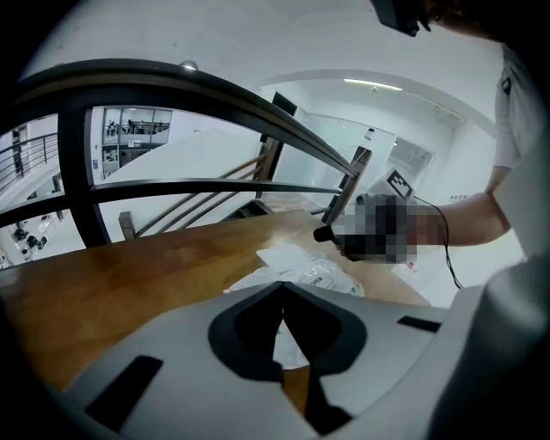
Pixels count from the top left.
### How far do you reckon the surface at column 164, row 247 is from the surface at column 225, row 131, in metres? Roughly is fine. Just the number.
1.9

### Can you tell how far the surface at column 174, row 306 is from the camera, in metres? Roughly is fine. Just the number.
0.1

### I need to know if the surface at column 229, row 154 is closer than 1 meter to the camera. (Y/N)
N

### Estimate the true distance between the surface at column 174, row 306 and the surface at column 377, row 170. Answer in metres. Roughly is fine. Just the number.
3.5

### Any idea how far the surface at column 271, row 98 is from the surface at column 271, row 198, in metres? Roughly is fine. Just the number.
2.4

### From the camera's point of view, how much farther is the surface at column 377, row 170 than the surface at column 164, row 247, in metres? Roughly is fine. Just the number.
2.2

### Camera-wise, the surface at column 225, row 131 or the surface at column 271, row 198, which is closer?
surface at column 225, row 131

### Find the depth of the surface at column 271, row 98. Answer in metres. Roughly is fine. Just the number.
2.4

